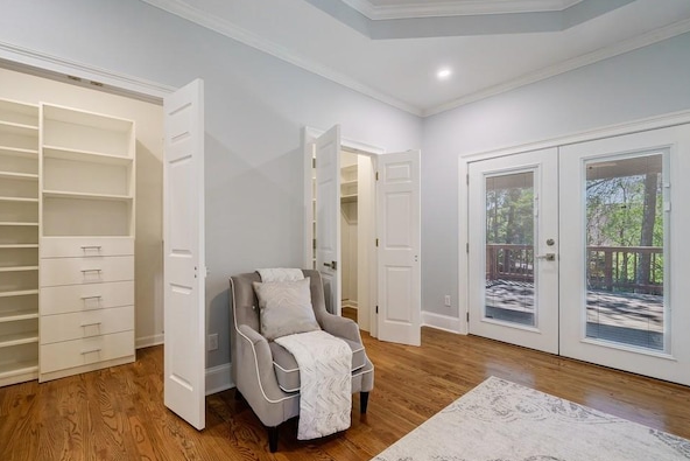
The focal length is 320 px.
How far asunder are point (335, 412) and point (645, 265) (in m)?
2.87

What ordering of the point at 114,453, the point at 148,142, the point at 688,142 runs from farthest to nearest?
the point at 148,142 > the point at 688,142 > the point at 114,453

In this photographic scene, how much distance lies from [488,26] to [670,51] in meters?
1.44

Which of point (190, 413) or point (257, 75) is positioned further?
point (257, 75)

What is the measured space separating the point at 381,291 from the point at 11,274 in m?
3.45

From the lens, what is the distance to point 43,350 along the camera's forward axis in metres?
2.56

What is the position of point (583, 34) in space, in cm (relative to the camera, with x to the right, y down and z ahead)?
(196, -161, 274)

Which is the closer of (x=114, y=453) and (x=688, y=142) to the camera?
(x=114, y=453)

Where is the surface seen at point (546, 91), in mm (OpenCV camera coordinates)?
(2032, -1407, 3369)

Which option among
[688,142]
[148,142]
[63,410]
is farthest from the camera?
[148,142]

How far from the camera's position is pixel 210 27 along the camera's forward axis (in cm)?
249

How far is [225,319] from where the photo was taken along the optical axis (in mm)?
2576

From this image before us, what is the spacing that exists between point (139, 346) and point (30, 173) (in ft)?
6.31

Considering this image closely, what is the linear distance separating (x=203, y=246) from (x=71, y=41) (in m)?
1.50

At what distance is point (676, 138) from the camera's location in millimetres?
2690

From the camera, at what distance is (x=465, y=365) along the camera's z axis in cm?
302

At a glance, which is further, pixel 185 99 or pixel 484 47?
pixel 484 47

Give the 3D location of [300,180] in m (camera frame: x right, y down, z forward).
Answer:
(-0.43, -0.47, 3.05)

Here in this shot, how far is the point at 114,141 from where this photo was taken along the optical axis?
127 inches

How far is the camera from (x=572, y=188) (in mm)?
3202

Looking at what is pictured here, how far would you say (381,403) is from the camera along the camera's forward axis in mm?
2332

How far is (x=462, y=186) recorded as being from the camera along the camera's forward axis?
3974 mm

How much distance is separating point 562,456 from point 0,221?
4404 mm
